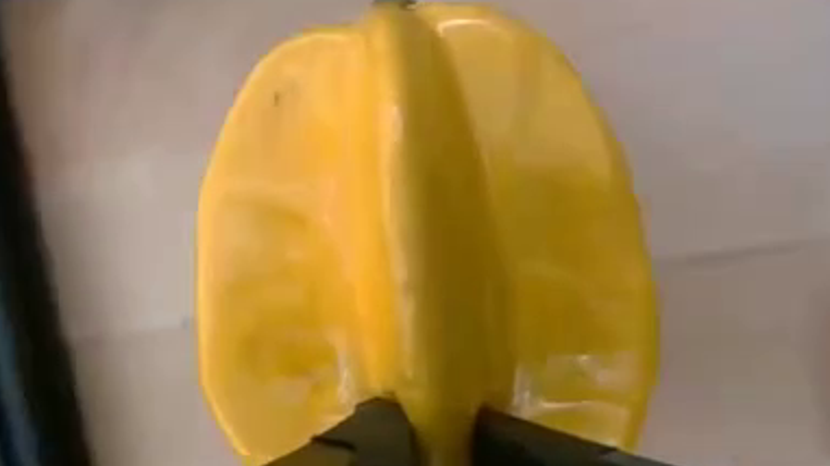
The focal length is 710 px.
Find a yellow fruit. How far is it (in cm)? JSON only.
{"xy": [423, 255], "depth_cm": 9.4}
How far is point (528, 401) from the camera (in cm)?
10.6
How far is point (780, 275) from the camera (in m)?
0.138
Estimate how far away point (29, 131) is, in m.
0.186
